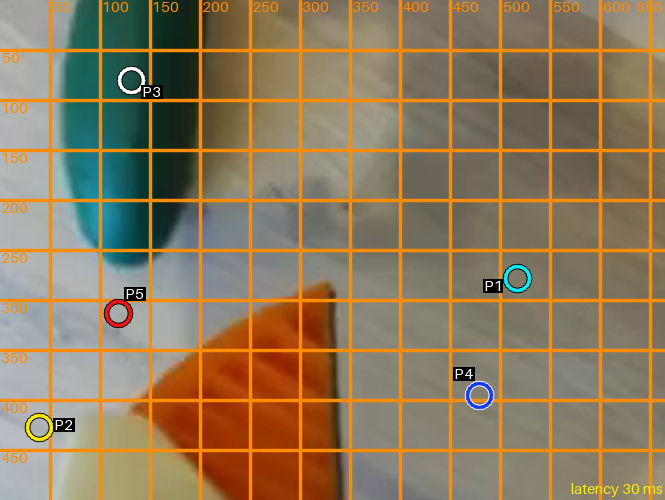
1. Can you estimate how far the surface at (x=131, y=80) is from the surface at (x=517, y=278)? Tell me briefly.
Roughly 12.4 centimetres in a straight line.
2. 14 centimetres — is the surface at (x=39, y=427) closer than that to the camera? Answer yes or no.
no
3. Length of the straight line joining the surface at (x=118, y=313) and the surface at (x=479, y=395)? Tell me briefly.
Somewhere around 11.2 centimetres.
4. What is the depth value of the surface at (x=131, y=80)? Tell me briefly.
Somewhere near 25.8 centimetres.
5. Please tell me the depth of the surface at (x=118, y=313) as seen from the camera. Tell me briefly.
The camera is 29.6 centimetres from the surface at (x=118, y=313).
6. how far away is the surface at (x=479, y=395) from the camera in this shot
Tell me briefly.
29.7 centimetres from the camera.
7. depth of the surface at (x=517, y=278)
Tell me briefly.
Maybe 29.4 centimetres.
